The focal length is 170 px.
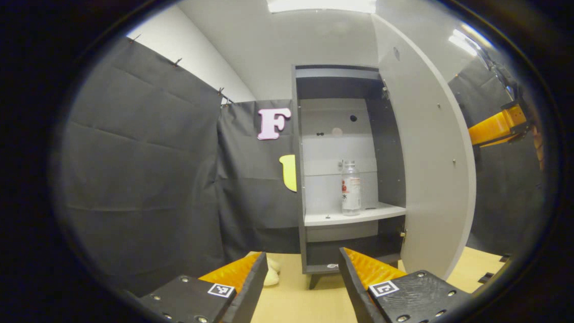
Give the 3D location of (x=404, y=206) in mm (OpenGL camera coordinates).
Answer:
(390, -169, -420)

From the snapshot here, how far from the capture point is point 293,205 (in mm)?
1100

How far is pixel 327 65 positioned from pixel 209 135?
1005 millimetres

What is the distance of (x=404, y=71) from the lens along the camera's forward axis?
12.82 inches

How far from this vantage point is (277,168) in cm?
117.2

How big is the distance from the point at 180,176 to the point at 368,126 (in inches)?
43.16

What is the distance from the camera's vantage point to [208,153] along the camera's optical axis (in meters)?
1.11

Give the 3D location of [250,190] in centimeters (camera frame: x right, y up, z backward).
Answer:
(-26.2, -23.1, -111.7)

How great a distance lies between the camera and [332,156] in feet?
2.39

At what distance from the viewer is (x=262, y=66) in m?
2.26

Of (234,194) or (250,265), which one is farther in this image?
(234,194)

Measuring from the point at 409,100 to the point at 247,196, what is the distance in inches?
43.60

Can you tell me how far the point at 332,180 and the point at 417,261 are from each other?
1.731 feet

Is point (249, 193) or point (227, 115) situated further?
point (227, 115)

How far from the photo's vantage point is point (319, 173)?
726 millimetres

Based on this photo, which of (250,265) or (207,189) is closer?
(250,265)

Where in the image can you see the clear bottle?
(351, 187)

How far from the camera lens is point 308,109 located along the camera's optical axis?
0.79 m
